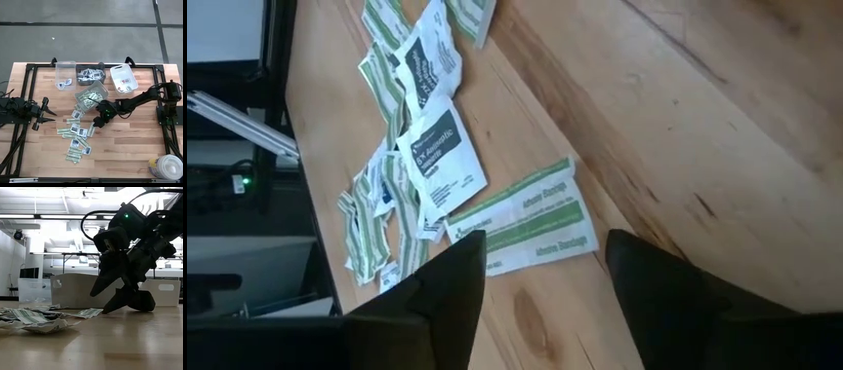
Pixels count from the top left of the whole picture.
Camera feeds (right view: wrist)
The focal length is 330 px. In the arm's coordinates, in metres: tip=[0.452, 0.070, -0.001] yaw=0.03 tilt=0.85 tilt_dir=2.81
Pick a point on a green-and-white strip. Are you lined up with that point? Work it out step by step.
Green-and-white strip: pixel (525, 218)
Spot straight below the gripper: (574, 236)
Gap right in the picture ≈ -0.024 m
Gap up in the picture ≈ 0.003 m
Picture right, in the arm's axes = (cos(yaw), sin(yaw)) = (cos(0.03), sin(0.03)) = (1.000, 0.030)
Picture up, in the arm's axes = (-sin(yaw), cos(yaw)) = (-0.030, 1.000)
Move = gap right × picture right + gap up × picture up = -0.024 × (1.000, 0.030) + 0.003 × (-0.030, 1.000) = (-0.024, 0.002) m
Goal = tip + move = (0.452, 0.070) + (-0.024, 0.002) = (0.428, 0.072) m
Length of the move = √((-0.024)² + 0.002²) = 0.024 m
Lined up (within 0.02 m)? 0.024 ≥ 0.02, so no
